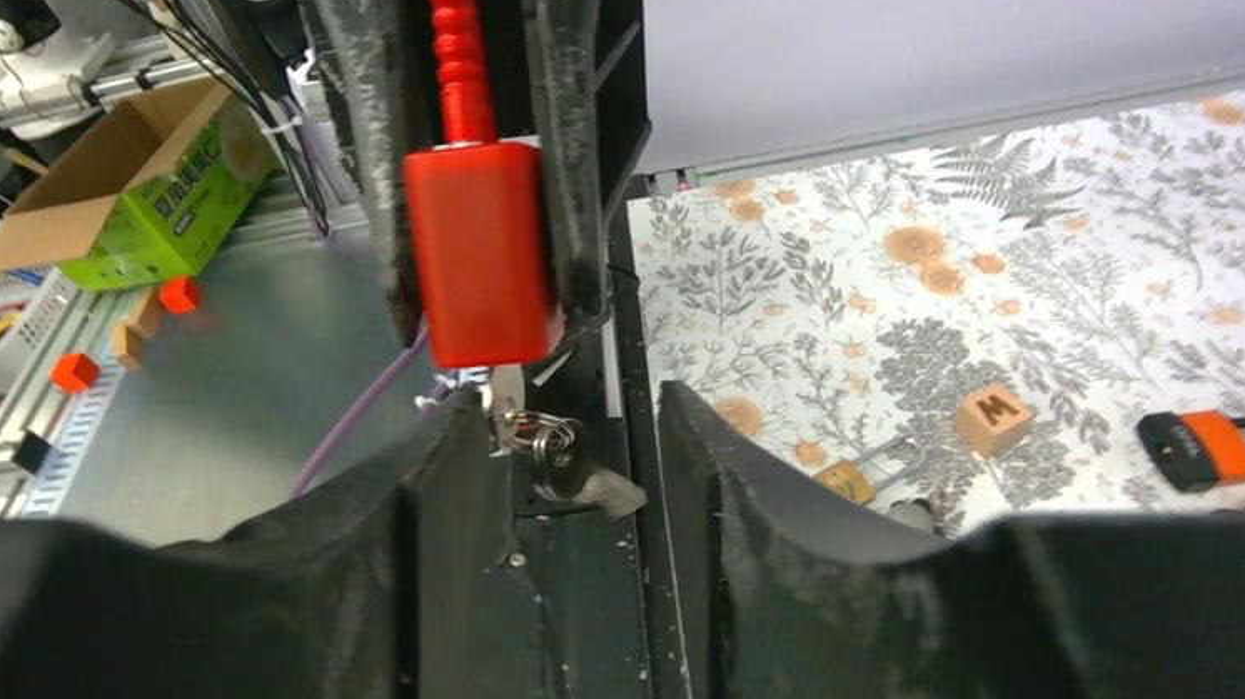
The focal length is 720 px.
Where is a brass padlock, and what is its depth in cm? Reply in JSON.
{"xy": [846, 471], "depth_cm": 45.6}
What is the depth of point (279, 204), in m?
0.80
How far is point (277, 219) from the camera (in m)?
0.78
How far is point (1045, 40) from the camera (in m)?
0.68
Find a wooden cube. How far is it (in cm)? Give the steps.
Pixel: (993, 416)
Endpoints: (968, 396), (1016, 443)
Size in pixels = sqrt((1016 - 968)^2 + (443 - 396)^2) = 67 px
Physical size ≈ 3.9 cm
Distance from the camera = focal length * physical size / size in pixels = 720 * 3.9 / 67 = 41.9 cm
